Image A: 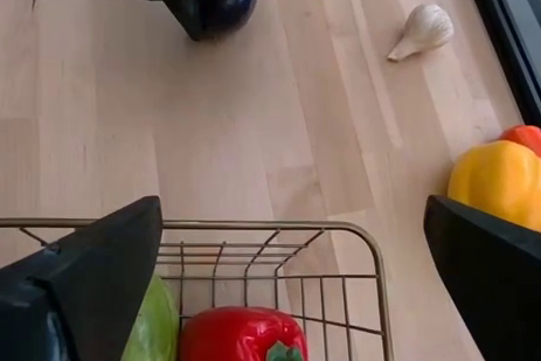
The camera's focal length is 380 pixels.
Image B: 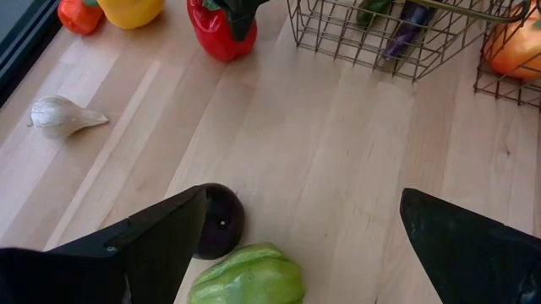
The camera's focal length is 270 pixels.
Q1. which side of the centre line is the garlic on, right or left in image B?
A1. left

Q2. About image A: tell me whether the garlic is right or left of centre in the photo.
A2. right

